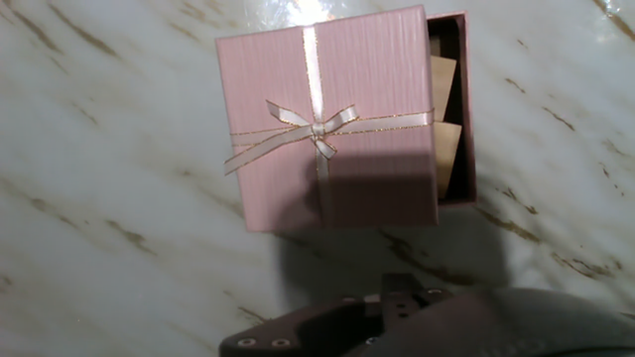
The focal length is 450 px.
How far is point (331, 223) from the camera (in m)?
0.340
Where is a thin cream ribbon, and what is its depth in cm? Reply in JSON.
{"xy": [263, 140], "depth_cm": 33.5}
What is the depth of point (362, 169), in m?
0.326
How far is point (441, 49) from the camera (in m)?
0.394
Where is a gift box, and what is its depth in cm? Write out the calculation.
Location: (327, 82)
Edges: (321, 23), (336, 226)
Apparent size = sqrt((336 - 321)^2 + (226 - 23)^2) = 204 px
Real size: about 14.6 cm
Depth = focal length * real size / apparent size = 450 * 14.6 / 204 = 32.2 cm
